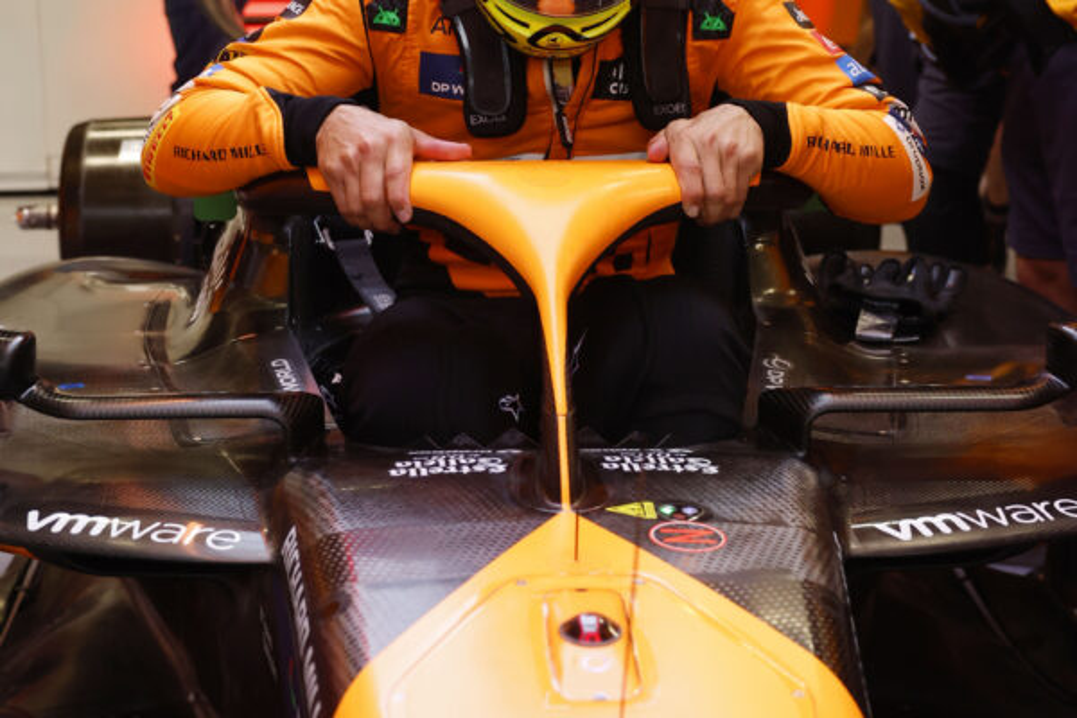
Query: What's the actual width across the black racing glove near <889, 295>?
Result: 0.3 feet.
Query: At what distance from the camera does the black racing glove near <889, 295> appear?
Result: 7.7 feet.
